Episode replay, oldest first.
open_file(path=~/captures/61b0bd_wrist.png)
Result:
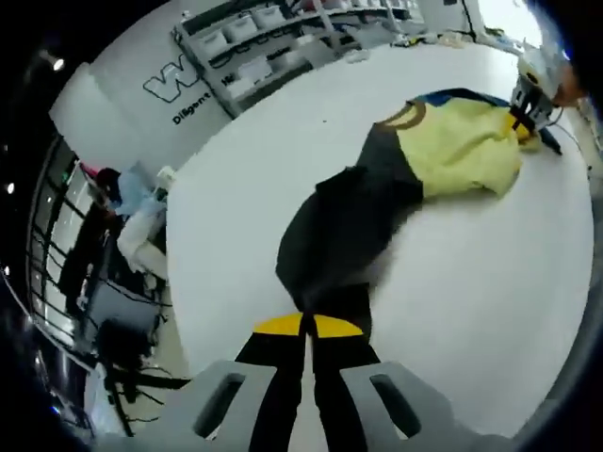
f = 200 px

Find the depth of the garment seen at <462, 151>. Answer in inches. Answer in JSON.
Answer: {"value_in": 7.1}
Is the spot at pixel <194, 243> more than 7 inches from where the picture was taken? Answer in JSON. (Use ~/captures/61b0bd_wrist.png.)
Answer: {"value": true}
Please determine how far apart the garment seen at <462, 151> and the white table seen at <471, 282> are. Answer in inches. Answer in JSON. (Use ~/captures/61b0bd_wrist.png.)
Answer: {"value_in": 6.3}
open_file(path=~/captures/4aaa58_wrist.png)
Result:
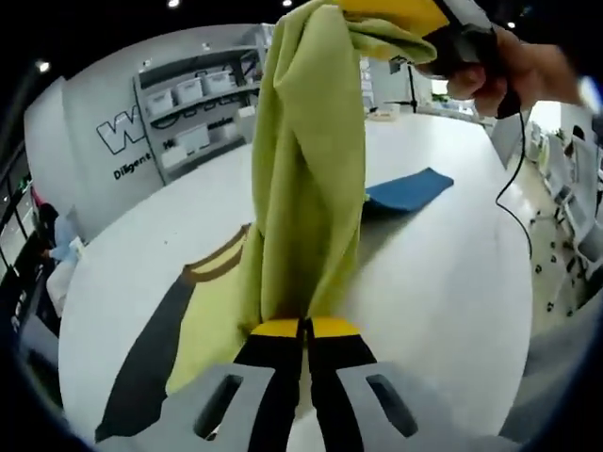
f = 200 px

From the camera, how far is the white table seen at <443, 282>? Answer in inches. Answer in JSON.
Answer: {"value_in": 7.1}
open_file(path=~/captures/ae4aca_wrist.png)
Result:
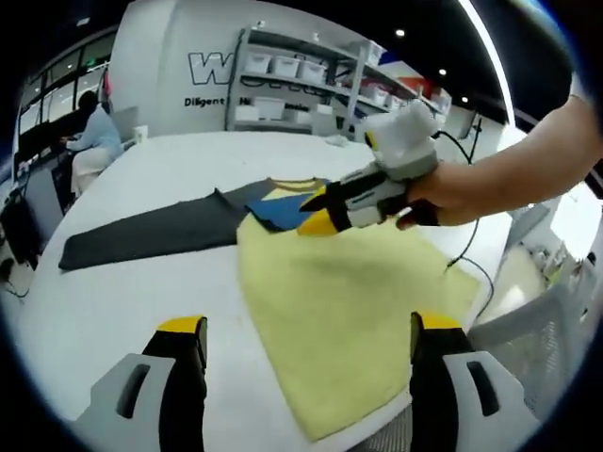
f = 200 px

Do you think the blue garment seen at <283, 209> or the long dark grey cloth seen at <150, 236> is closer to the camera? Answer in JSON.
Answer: {"value": "long dark grey cloth"}
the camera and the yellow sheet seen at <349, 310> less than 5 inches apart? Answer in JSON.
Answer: {"value": false}
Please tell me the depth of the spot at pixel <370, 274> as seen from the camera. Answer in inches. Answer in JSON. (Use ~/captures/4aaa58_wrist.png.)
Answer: {"value_in": 8.6}
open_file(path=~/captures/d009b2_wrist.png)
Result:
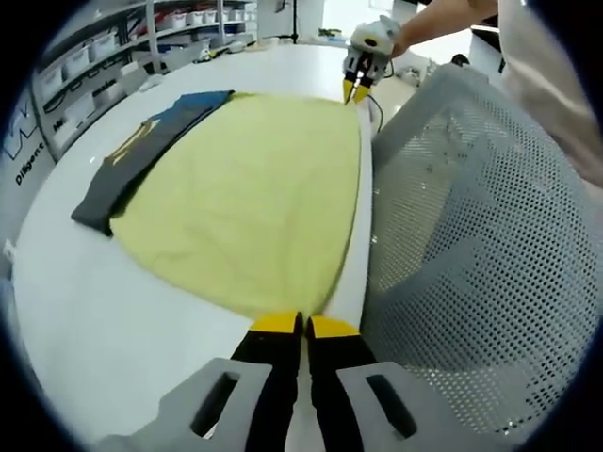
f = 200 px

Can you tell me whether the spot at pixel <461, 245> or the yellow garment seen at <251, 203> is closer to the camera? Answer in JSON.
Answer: {"value": "spot at pixel <461, 245>"}
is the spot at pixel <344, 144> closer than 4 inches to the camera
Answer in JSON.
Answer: {"value": false}
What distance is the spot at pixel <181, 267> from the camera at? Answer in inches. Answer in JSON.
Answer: {"value_in": 5.4}
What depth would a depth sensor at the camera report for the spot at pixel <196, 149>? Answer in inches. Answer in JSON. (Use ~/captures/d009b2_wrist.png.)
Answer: {"value_in": 8.7}
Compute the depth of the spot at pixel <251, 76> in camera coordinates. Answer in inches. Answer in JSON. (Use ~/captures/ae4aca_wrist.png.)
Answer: {"value_in": 62.1}
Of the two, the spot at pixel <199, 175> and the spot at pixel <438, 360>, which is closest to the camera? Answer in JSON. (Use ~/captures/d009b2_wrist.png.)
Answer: {"value": "spot at pixel <438, 360>"}
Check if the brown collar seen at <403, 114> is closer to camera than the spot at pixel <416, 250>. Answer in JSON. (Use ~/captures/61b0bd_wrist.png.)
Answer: {"value": false}
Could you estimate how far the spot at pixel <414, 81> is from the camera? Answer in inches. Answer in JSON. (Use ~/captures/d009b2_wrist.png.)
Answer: {"value_in": 142.1}
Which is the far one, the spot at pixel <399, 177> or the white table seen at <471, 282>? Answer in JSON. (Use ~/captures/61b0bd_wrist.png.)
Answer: {"value": "spot at pixel <399, 177>"}
